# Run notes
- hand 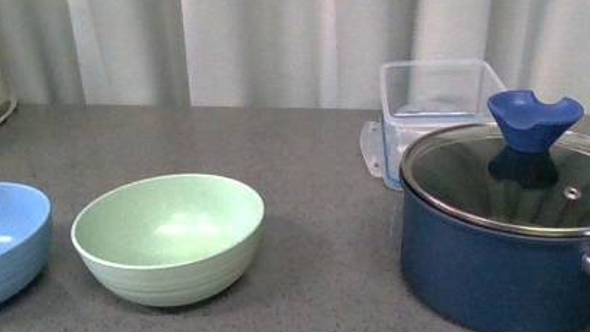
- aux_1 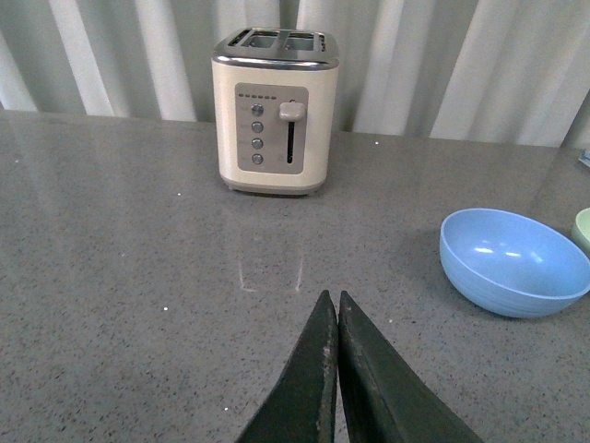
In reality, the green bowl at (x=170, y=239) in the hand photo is 12.5 cm wide.
